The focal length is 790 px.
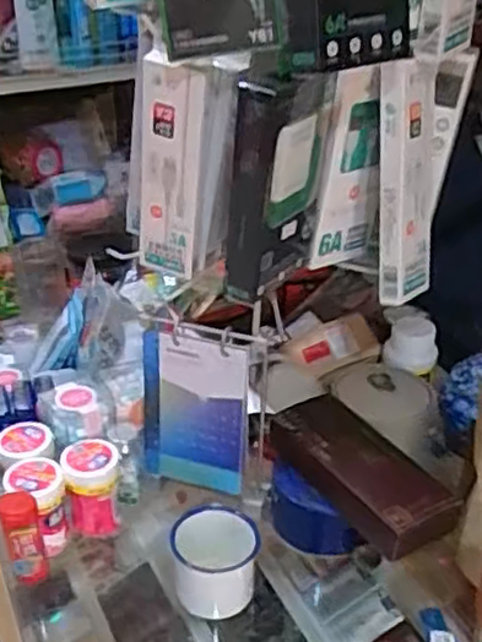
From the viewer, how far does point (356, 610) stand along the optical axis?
3.108 ft

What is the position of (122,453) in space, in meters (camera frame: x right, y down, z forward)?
(-0.116, 0.130, 0.752)

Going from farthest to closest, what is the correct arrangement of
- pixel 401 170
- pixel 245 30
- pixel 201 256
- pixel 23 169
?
pixel 23 169 > pixel 201 256 > pixel 401 170 > pixel 245 30

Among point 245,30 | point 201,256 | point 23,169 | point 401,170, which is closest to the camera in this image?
point 245,30

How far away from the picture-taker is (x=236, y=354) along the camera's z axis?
0.704 m

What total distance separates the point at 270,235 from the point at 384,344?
28.7 cm

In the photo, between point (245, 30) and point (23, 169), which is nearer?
point (245, 30)

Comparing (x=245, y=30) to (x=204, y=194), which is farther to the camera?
(x=204, y=194)

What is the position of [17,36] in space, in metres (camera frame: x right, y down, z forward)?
(-0.512, -0.644, 1.852)

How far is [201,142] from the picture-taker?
696 millimetres

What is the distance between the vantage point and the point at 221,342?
70.4 centimetres

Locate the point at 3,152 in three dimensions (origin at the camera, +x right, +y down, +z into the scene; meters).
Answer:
(-0.663, -0.463, 2.216)

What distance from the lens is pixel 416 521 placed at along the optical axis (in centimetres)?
64.5

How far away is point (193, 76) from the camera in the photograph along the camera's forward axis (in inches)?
25.87

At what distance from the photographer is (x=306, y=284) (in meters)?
1.031

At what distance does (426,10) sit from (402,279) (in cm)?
21.6

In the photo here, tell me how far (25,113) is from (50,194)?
335 mm

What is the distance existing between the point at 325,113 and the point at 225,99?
8.6cm

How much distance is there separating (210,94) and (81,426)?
1.063 feet

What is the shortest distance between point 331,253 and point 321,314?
0.912ft

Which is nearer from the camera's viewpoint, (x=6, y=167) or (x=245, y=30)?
(x=245, y=30)

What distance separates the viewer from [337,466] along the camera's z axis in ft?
2.335

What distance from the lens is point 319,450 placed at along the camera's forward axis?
71.3cm
